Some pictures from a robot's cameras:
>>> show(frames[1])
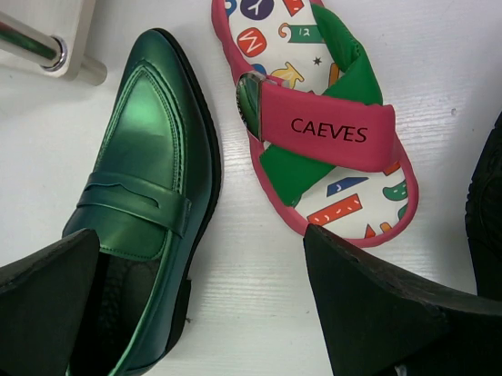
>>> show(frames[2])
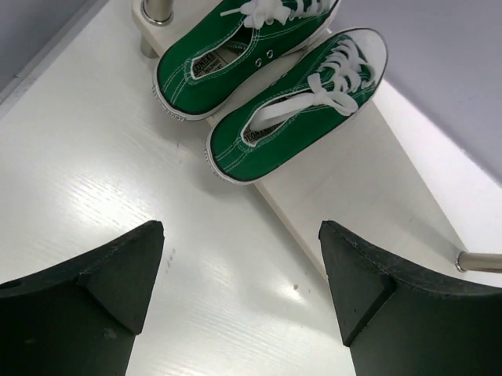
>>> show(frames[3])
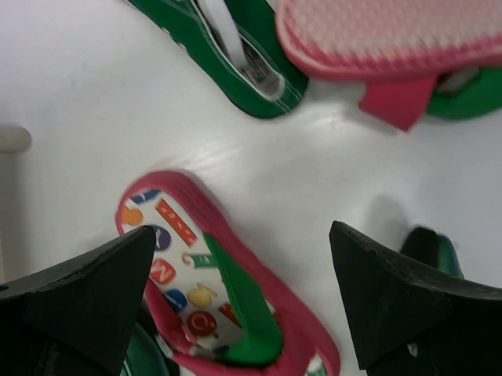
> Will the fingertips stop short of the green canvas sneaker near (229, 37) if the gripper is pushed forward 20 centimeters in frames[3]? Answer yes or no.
no
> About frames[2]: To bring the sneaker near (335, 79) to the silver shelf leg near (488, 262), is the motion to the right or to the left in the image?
right
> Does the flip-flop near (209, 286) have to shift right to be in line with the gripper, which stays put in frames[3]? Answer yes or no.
yes
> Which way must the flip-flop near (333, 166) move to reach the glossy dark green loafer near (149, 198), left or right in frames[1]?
left
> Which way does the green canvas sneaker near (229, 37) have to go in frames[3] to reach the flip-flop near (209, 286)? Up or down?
down
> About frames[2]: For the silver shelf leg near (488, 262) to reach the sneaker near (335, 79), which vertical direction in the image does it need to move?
up
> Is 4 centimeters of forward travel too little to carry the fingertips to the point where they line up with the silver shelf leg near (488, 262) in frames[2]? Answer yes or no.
yes
